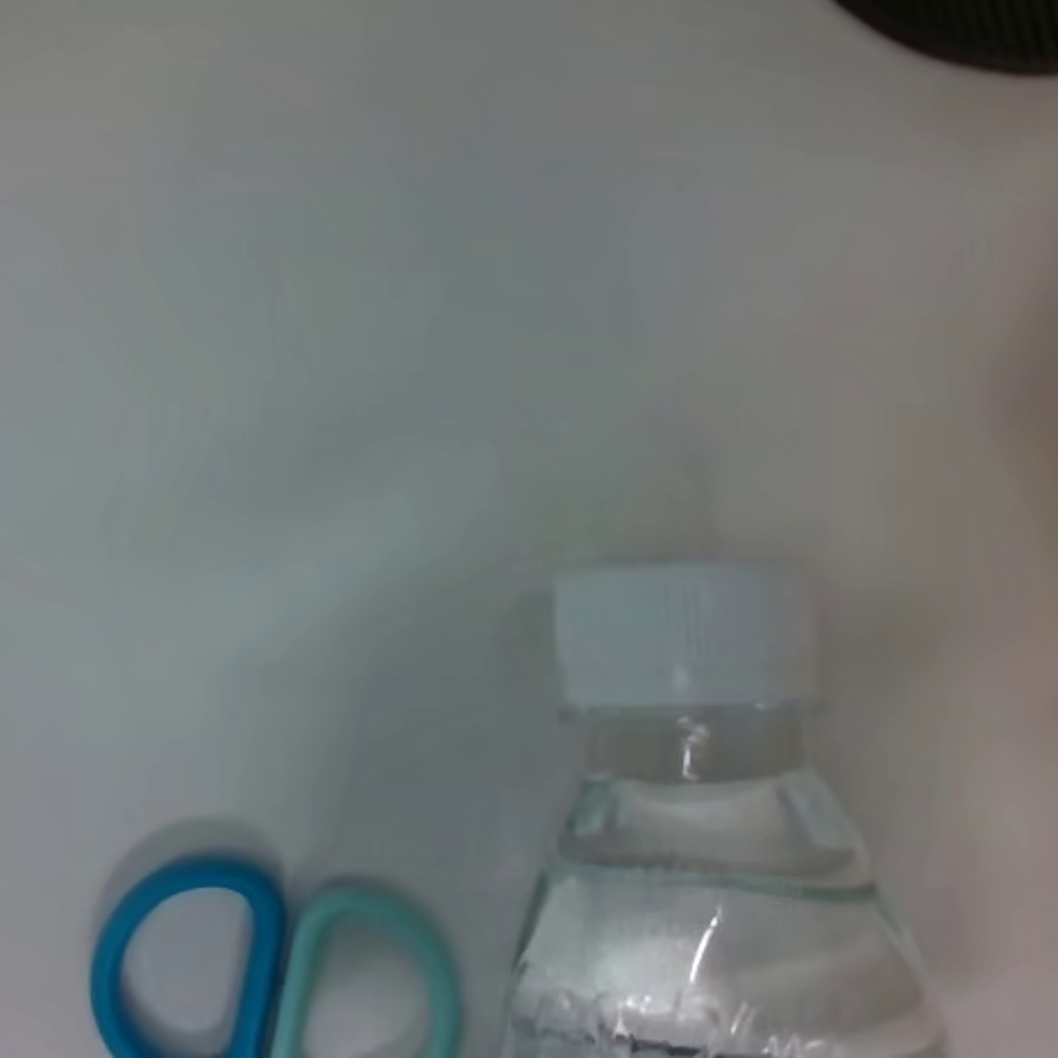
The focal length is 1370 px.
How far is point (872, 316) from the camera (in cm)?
20.4
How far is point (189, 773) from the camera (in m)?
0.205
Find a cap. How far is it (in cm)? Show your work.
Pixel: (675, 632)
Endpoints: (557, 638), (811, 631)
Size in the image = sqrt((811 - 557)^2 + (638 - 631)^2) = 254 px
Physical size: about 3.7 cm
Distance from the camera = focal length * physical size / size in the image = 1370 * 3.7 / 254 = 20.0 cm
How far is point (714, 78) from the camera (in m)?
0.206
